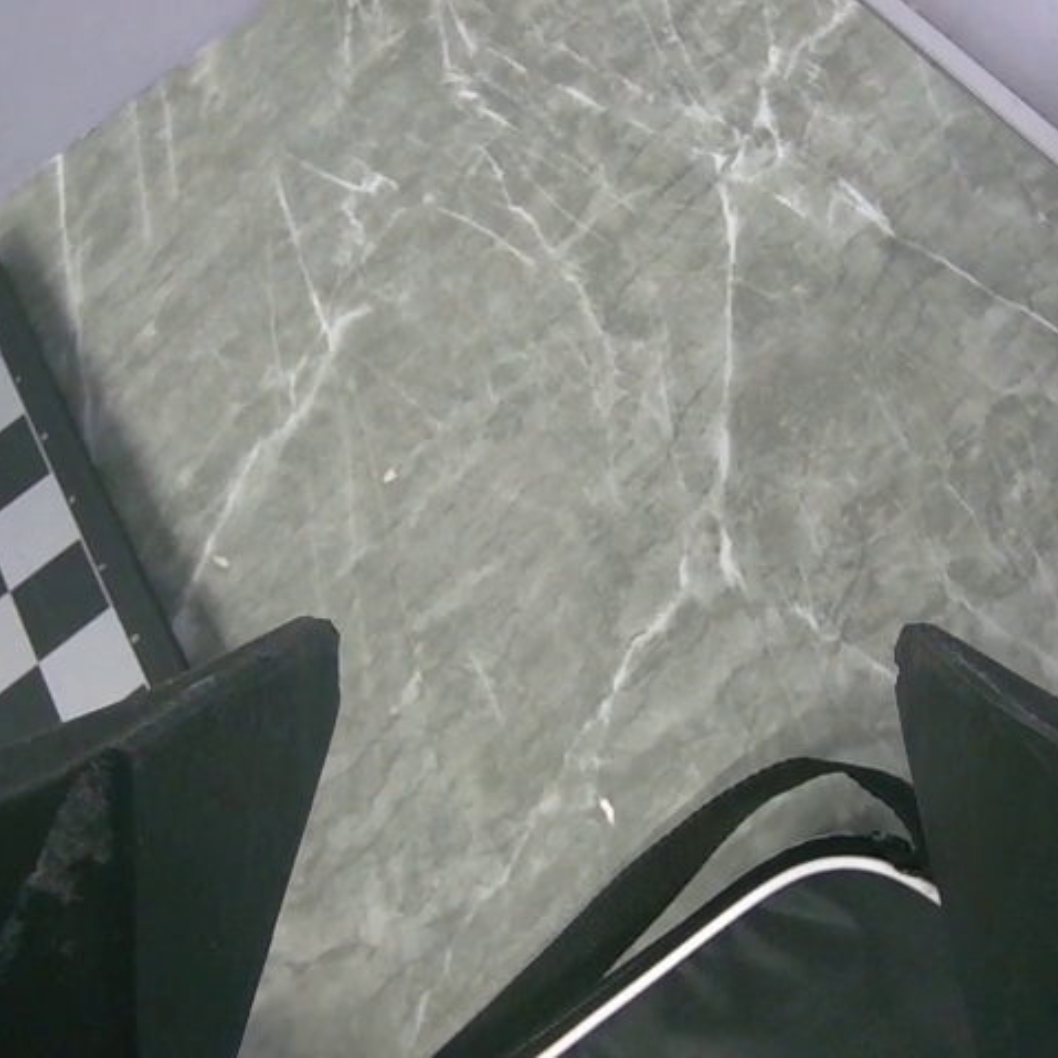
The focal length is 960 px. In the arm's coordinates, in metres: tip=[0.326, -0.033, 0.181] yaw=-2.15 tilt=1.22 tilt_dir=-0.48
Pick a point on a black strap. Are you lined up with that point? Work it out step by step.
Black strap: at (575, 959)
Spot straight below the gripper: (775, 756)
Error right in the picture ≈ -0.062 m
Error up in the picture ≈ -0.061 m
Picture right, in the arm's axes = (cos(yaw), sin(yaw)) = (cos(-2.15), sin(-2.15)) = (-0.547, -0.837)
Picture up, in the arm's axes = (-sin(yaw), cos(yaw)) = (0.837, -0.547)
Move = error right * picture right + error up * picture up = -0.062 * (-0.547, -0.837) + (-0.061) * (0.837, -0.547) = (-0.017, 0.085) m
Target = tip + move = (0.326, -0.033) + (-0.017, 0.085) = (0.309, 0.052) m
Length of the move = sqrt((-0.017)^2 + 0.085^2) = 0.087 m
Lined up (within 0.02 m)? 0.087 >= 0.02, so no
